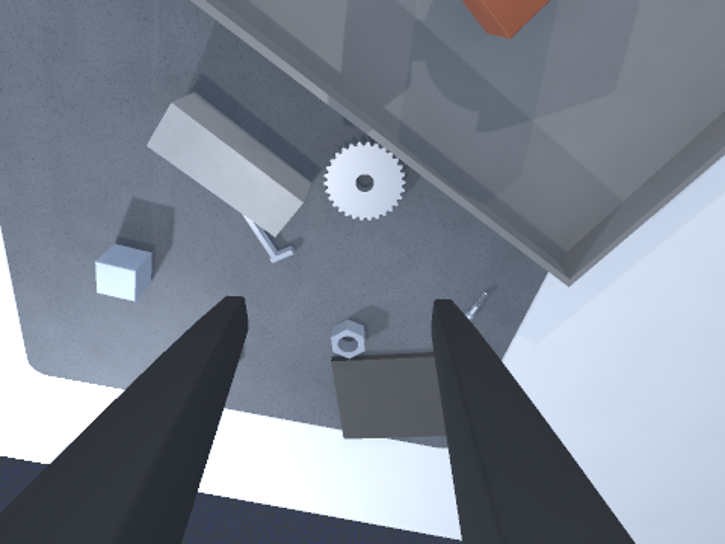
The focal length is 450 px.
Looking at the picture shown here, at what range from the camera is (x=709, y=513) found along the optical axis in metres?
0.475

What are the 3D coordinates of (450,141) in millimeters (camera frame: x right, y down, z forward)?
(55, -82, 281)

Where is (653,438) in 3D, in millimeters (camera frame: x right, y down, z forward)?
(274, 157, 420)

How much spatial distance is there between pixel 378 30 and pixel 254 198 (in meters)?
0.119

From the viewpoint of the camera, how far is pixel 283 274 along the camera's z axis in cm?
33.9

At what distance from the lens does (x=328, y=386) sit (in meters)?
0.397

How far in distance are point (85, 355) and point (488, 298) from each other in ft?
1.127

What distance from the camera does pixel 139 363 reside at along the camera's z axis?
39.0cm

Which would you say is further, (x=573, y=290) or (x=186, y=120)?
(x=573, y=290)

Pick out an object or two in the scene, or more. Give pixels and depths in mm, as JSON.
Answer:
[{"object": "block", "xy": [230, 162], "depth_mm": 259}, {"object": "cube", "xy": [123, 272], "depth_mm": 311}, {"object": "tile", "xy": [388, 396], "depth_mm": 393}, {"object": "gear", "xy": [370, 165], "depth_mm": 285}, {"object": "hex key", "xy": [269, 245], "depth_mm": 320}, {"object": "bolt", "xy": [476, 306], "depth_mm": 342}]

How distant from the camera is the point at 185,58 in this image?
0.868ft

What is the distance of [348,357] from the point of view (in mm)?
361

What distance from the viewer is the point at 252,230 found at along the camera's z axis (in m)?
0.314

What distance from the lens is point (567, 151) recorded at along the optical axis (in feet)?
0.924

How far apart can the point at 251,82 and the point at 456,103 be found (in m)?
0.125

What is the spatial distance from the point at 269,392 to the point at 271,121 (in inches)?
9.36
